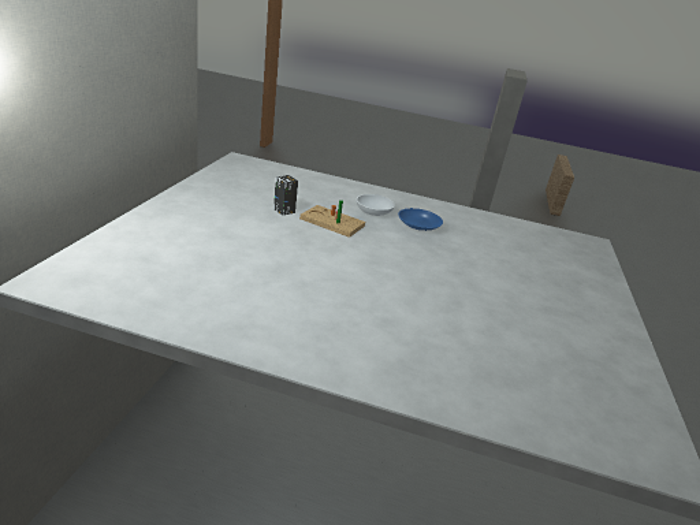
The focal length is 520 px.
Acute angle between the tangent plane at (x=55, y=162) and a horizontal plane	90°
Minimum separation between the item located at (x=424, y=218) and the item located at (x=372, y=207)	16mm
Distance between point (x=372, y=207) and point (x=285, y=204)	234mm
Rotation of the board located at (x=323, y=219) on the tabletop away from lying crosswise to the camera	28°
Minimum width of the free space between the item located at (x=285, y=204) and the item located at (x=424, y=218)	241mm
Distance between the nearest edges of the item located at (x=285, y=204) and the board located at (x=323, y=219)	24mm
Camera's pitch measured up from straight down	61°
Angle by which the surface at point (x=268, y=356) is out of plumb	90°
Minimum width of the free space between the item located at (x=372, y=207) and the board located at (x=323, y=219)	45mm
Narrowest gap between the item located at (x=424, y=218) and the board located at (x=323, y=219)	85mm
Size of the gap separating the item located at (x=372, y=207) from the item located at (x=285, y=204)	151mm
